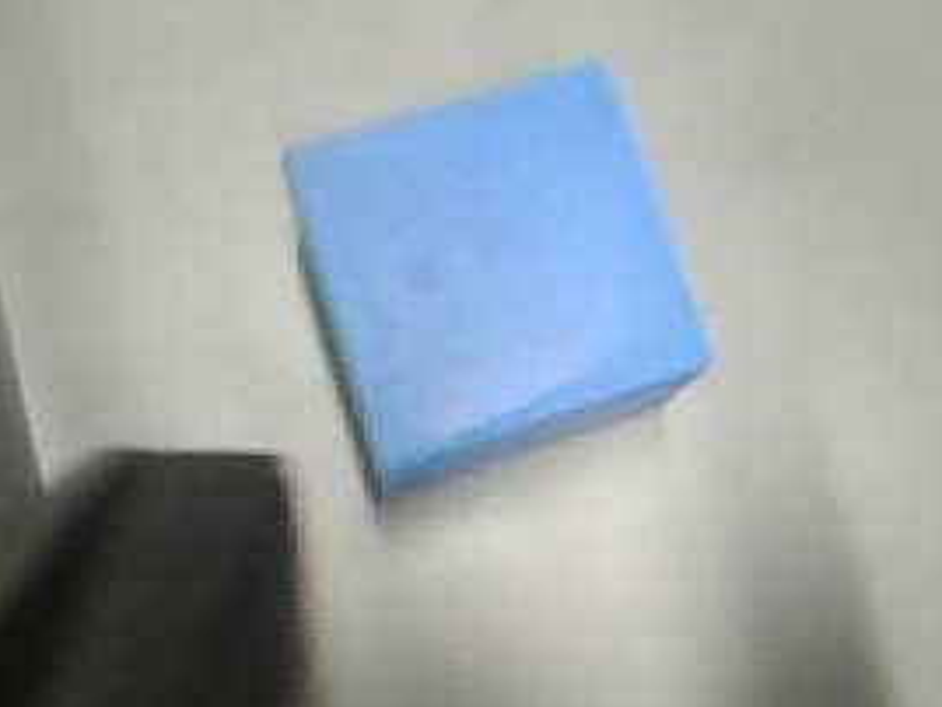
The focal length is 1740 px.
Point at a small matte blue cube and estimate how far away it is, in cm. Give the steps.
Pixel: (502, 299)
Endpoints: (328, 325), (660, 214)
Apparent size = sqrt((660 - 328)^2 + (325 - 214)^2) = 350 px
Real size ≈ 3.6 cm
Depth = focal length * real size / apparent size = 1740 * 3.6 / 350 = 17.9 cm
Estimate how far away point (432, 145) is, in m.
0.180
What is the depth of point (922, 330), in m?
0.222
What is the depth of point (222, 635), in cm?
10.2
